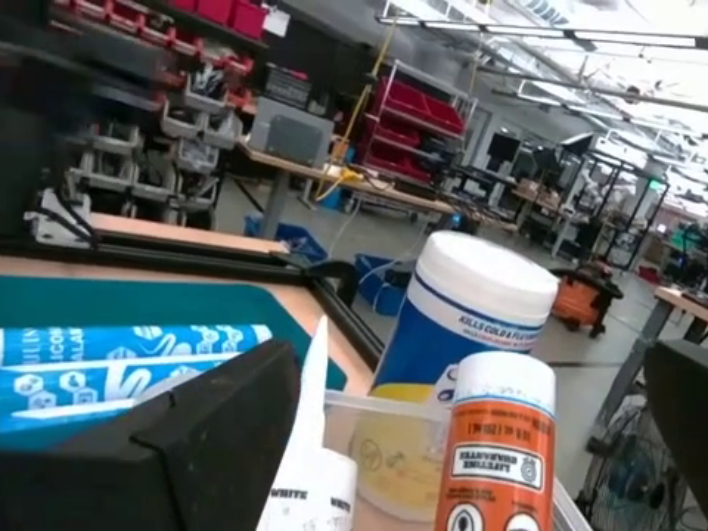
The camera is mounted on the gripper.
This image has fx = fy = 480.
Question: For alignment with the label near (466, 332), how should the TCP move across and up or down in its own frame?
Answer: Go 0.7 inches to the right and 3.9 inches down.

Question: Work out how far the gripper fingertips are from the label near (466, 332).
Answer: Looks like 8.6 inches.

